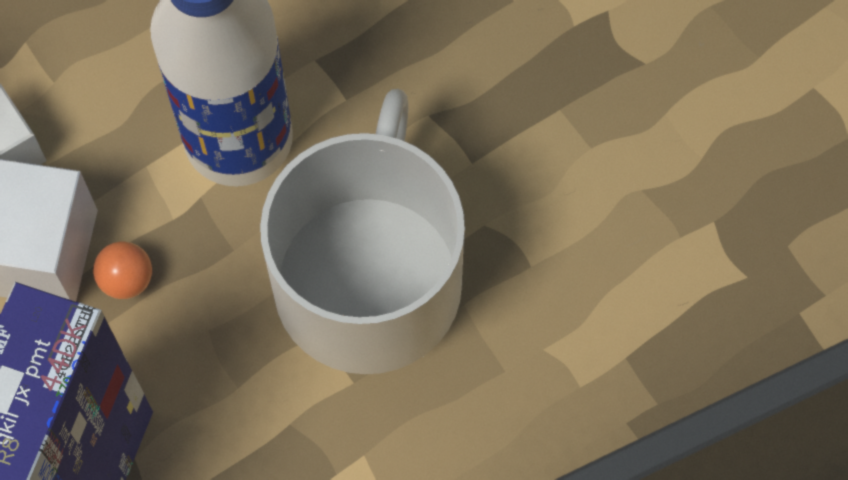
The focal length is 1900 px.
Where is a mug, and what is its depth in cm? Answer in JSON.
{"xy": [365, 248], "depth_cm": 91.7}
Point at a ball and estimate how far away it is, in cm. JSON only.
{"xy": [122, 270], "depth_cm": 89.0}
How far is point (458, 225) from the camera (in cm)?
84.3
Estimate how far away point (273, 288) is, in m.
0.867
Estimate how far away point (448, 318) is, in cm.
88.9
